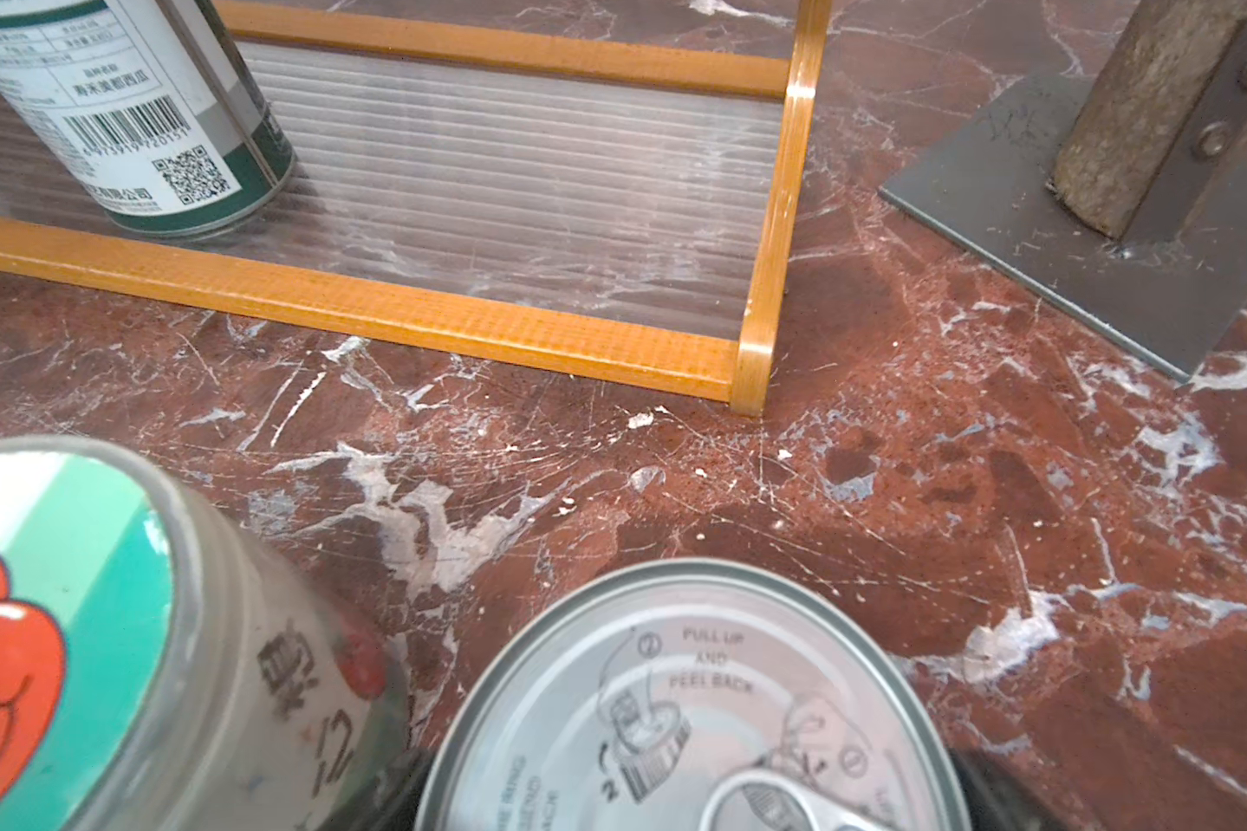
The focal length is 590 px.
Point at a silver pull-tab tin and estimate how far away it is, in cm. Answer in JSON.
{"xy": [685, 771], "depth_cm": 8.5}
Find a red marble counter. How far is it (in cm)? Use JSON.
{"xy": [1047, 502], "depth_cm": 19.5}
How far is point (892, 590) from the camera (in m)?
0.18
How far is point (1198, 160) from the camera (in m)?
0.22
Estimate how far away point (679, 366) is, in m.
0.19
